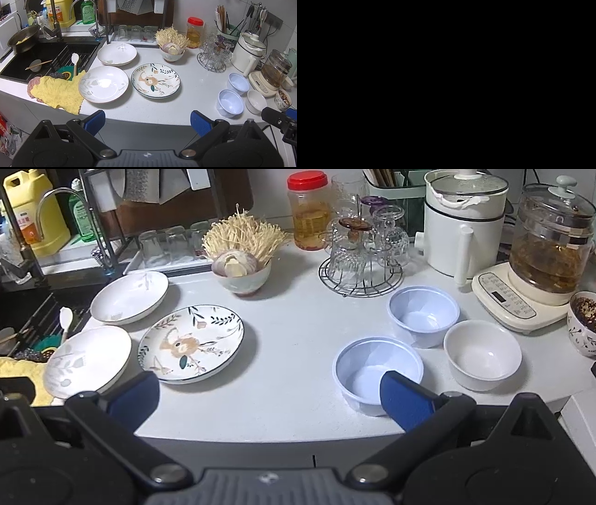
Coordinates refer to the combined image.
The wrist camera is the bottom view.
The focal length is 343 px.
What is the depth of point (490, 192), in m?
0.491
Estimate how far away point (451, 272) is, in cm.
60.9
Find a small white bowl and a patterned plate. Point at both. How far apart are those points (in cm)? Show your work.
Small white bowl: at (483, 355), depth ~ 43.8 cm
Patterned plate: at (191, 344), depth ~ 56.7 cm
Gap across the image ~ 45.5 cm
Depth gap = 56.7 - 43.8 = 12.9 cm
Straight-line distance = sqrt(gap across the image**2 + depth gap**2) = sqrt(45.5**2 + 12.9**2) = 47.3 cm
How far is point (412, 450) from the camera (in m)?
0.062
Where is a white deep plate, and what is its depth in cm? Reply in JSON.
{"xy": [130, 299], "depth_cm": 72.5}
